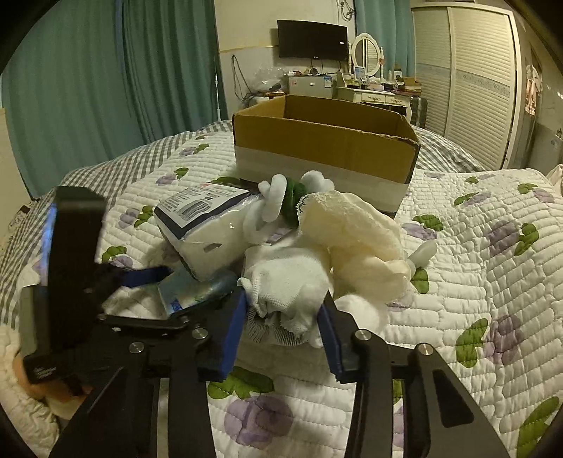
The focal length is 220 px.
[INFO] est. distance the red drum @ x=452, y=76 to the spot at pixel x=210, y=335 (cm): can't see any red drum
[INFO] est. distance the spot at pixel x=298, y=89 to the spot at pixel x=327, y=69 (cm): 61.1
